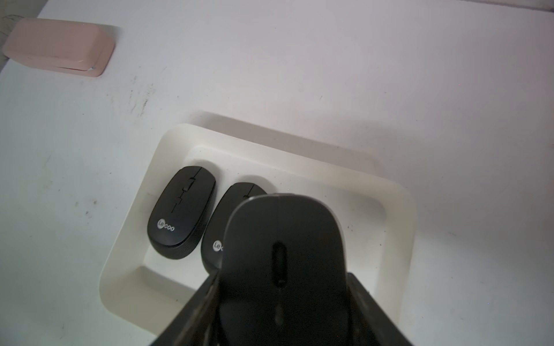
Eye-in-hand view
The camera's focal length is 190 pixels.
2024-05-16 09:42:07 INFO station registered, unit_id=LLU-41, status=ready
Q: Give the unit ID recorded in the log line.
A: The unit ID is LLU-41.
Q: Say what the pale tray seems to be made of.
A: Smooth plastic
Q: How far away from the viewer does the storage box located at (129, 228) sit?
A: 209 mm
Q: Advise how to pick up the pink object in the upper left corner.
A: Grip it gently across its narrow sides
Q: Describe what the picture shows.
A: A gripper holds a dark computer mouse above a white tray containing two black mice, with a pink case lying nearby on a white surface.
